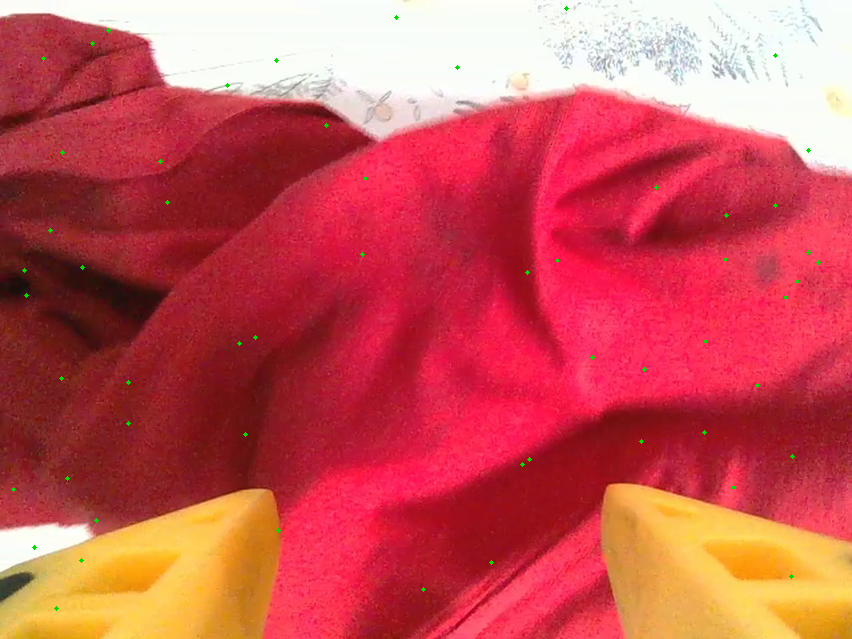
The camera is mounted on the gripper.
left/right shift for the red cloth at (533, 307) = 2.7 cm right
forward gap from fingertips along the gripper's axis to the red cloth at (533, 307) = 6.5 cm
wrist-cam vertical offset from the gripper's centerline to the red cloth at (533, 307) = 1.1 cm up
